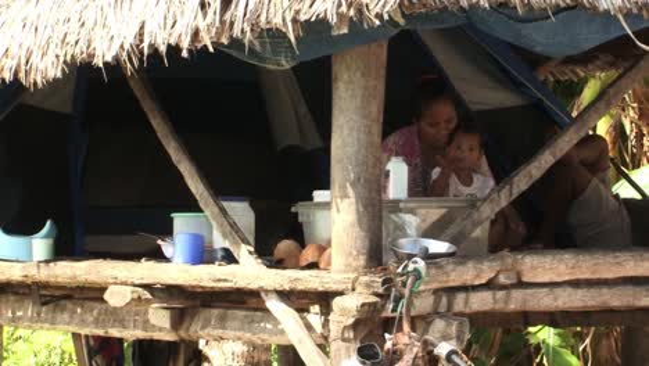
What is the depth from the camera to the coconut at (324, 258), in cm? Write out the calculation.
Edges: (328, 247), (328, 269)
True size across the line of sight ≈ 9.6 cm
Size in the image = 269 - 247 = 22 px
Focal length ≈ 2010 px
Distance = focal length * true size / size in the image = 2010 * 9.6 / 22 = 877.1 cm
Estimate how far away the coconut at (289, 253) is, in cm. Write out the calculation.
Edges: (287, 239), (287, 268)
True size across the line of sight ≈ 13.6 cm
Size in the image = 268 - 239 = 29 px
Distance = focal length * true size / size in the image = 2010 * 13.6 / 29 = 942.6 cm
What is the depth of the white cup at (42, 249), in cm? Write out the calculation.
Edges: (42, 238), (42, 261)
True size across the line of sight ≈ 11.8 cm
Size in the image = 261 - 238 = 23 px
Distance = focal length * true size / size in the image = 2010 * 11.8 / 23 = 1031.2 cm
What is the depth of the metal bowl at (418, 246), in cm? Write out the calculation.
Edges: (391, 248), (457, 248)
True size across the line of sight ≈ 27.9 cm
Size in the image = 457 - 391 = 66 px
Distance = focal length * true size / size in the image = 2010 * 27.9 / 66 = 849.7 cm
